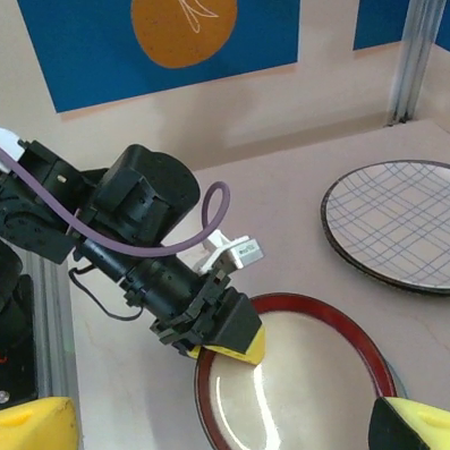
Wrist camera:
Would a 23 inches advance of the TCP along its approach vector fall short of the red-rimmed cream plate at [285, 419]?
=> no
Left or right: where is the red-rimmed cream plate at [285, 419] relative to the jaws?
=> right
